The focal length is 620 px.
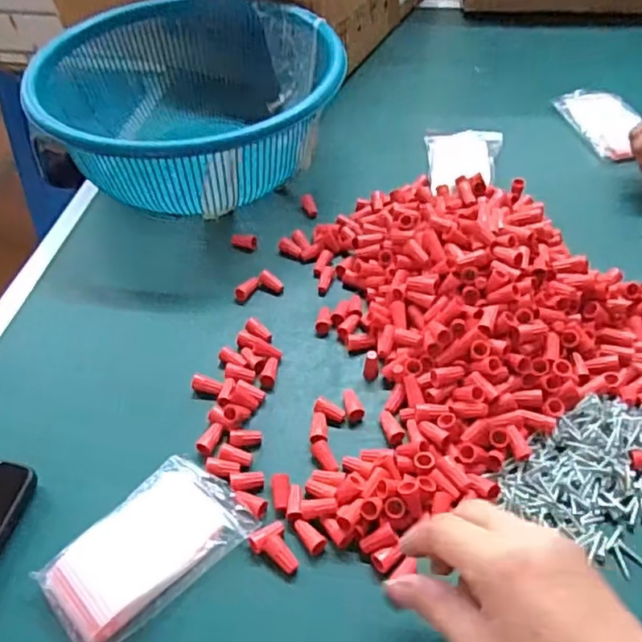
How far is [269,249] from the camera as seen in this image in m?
0.554

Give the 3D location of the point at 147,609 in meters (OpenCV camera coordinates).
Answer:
(-0.098, 0.163, 0.339)

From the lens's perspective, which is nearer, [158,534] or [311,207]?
[158,534]

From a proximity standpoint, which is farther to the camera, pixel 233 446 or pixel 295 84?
pixel 295 84

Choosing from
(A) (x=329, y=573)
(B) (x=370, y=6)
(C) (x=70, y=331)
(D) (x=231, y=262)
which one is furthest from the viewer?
(B) (x=370, y=6)

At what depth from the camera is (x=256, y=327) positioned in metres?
0.478

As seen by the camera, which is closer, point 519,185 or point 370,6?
point 519,185

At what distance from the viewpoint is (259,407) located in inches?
17.20

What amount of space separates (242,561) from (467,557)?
0.498 ft

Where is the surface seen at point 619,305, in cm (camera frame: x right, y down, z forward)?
(21.9, -1.1, 46.5)

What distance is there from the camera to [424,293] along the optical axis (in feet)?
1.533

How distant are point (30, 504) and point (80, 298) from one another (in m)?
0.188

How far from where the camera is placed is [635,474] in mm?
387

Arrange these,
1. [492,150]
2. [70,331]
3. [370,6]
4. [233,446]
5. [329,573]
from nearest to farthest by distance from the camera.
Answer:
1. [329,573]
2. [233,446]
3. [70,331]
4. [492,150]
5. [370,6]

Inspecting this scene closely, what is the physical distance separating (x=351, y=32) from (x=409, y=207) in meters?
0.285

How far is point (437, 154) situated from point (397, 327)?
0.812ft

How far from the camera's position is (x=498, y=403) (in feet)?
1.350

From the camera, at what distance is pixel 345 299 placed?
1.647 ft

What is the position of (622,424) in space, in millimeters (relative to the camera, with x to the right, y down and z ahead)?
(194, 67, 404)

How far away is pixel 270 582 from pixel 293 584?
1.3 centimetres

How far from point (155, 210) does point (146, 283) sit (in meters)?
0.088

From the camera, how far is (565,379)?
0.415m

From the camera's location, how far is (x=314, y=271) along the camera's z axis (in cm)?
52.8
